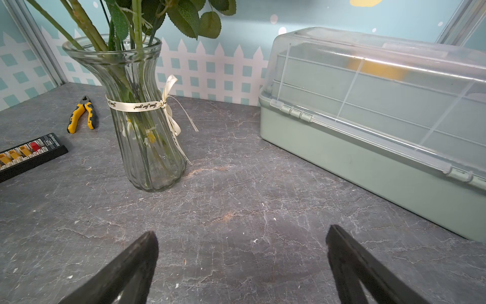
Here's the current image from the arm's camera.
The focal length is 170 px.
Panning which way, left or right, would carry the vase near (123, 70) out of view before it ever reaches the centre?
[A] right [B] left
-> A
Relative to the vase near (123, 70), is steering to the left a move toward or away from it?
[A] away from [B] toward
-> B
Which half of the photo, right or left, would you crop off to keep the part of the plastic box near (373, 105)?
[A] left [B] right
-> A
